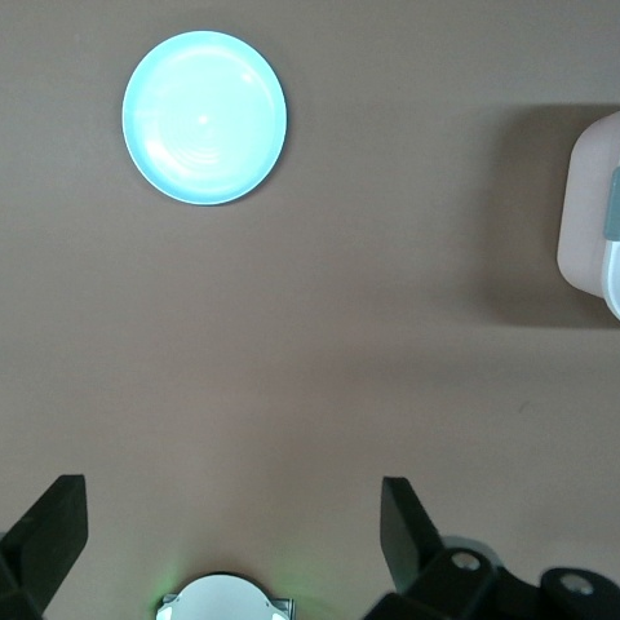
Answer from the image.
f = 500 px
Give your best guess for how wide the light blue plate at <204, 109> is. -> 18.5 cm
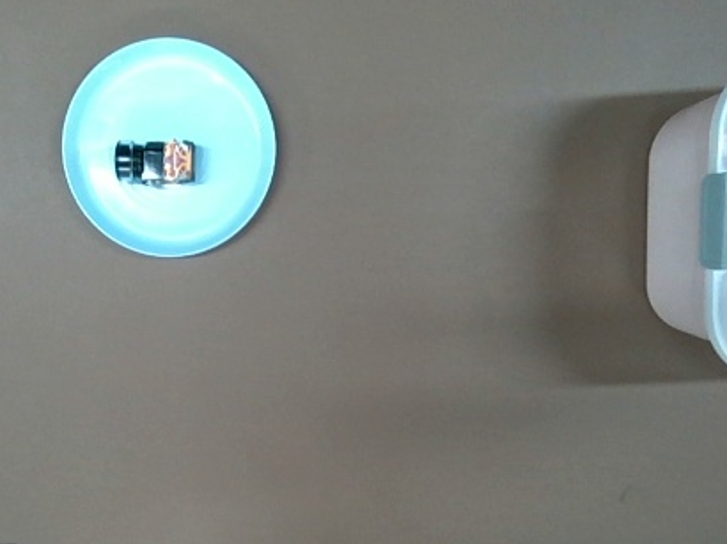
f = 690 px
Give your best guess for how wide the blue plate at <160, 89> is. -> 18.5 cm
